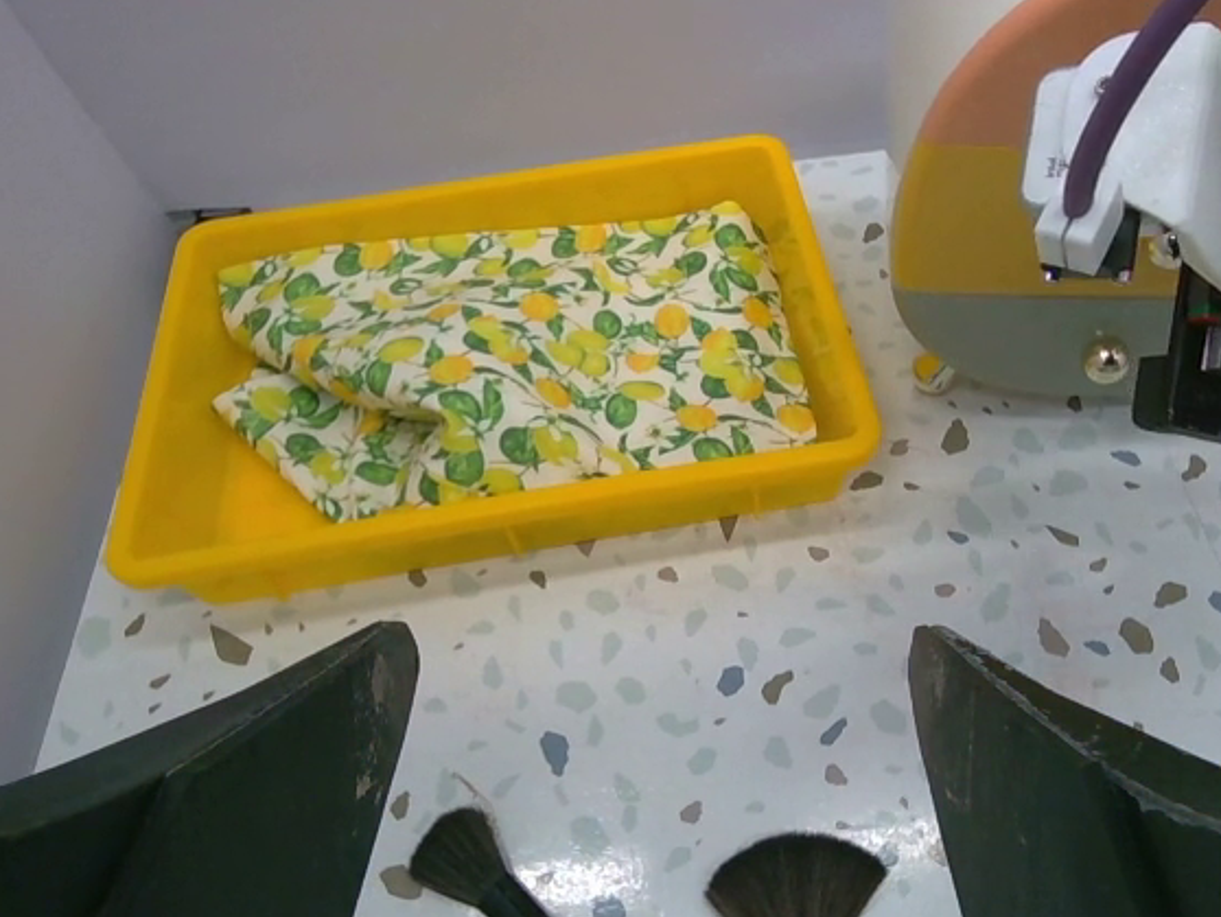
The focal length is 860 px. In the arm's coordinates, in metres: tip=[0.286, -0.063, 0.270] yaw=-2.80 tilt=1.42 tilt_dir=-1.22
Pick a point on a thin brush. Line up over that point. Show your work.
Thin brush: at (797, 889)
Spot straight below the gripper: (727, 883)
Gap right in the picture ≈ 0.030 m
Gap up in the picture ≈ -0.003 m
Picture right, in the arm's axes = (cos(yaw), sin(yaw)) = (cos(-2.80), sin(-2.80)) = (-0.942, -0.335)
Picture up, in the arm's axes = (-sin(yaw), cos(yaw)) = (0.335, -0.942)
Move = gap right × picture right + gap up × picture up = 0.030 × (-0.942, -0.335) + (-0.003) × (0.335, -0.942) = (-0.029, -0.007) m
New position = tip + move = (0.286, -0.063) + (-0.029, -0.007) = (0.257, -0.070) m
Length of the move = √((-0.029)² + (-0.007)²) = 0.030 m
Already lined up (within 0.02 m)? 0.030 ≥ 0.02, so no
